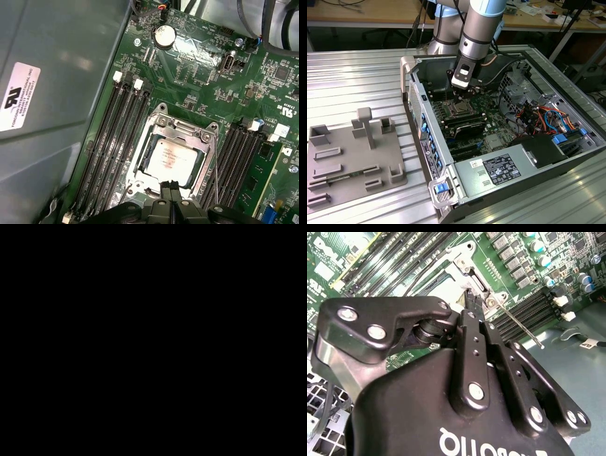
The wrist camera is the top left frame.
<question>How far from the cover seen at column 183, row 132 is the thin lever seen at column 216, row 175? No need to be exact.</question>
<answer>6 centimeters</answer>
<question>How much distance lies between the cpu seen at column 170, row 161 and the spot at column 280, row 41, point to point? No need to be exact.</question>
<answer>17 centimeters</answer>
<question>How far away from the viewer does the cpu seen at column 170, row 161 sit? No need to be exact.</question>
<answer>18 centimeters</answer>
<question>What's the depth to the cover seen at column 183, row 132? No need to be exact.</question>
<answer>18 centimeters</answer>
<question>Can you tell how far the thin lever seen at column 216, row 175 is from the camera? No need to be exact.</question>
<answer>19 centimeters</answer>
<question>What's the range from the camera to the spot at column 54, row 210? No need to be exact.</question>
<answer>18 centimeters</answer>
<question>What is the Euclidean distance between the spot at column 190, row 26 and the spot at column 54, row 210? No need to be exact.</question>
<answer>23 centimeters</answer>
